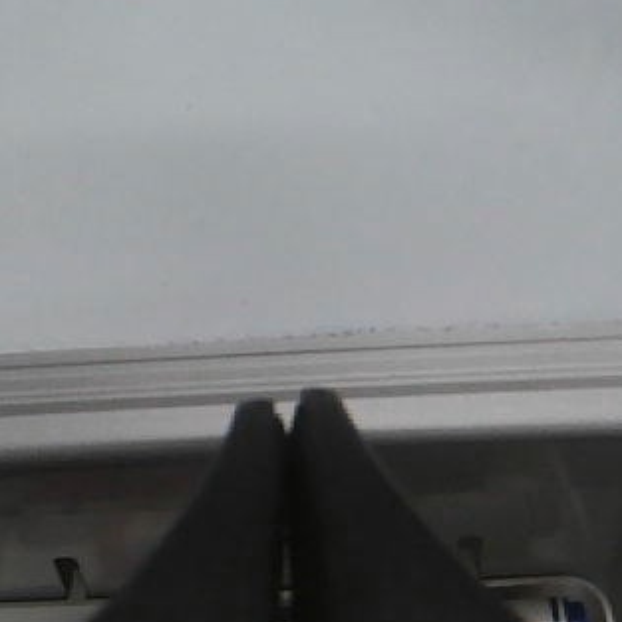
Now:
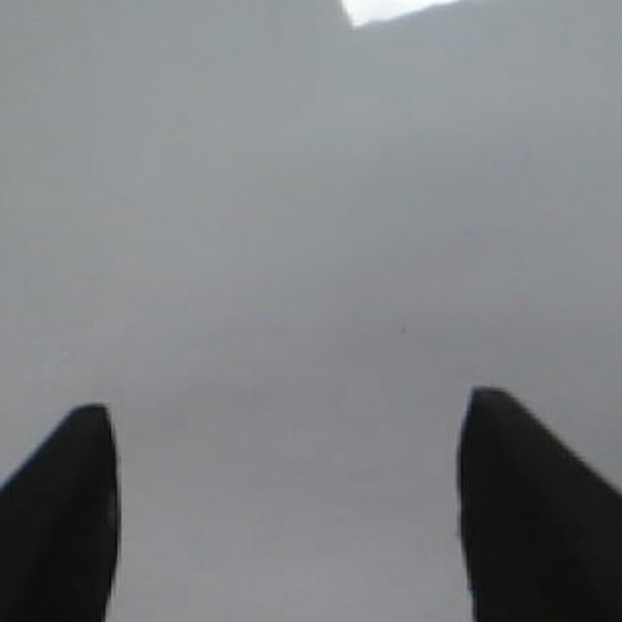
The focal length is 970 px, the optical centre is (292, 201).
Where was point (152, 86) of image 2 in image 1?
out of view
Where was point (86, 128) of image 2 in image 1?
out of view
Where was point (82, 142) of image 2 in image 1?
out of view
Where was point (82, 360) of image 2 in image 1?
out of view
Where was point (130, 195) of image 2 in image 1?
out of view
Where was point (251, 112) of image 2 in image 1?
out of view
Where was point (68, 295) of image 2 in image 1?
out of view
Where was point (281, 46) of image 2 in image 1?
out of view
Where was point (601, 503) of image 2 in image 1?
on the gripper
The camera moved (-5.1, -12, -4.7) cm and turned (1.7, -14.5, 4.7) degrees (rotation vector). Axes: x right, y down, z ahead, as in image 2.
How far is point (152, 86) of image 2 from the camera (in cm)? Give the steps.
In image 1: out of view, so can't triangulate
Estimated depth: about 29.5 cm
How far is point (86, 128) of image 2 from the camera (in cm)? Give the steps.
In image 1: out of view, so can't triangulate
Estimated depth: about 30.3 cm
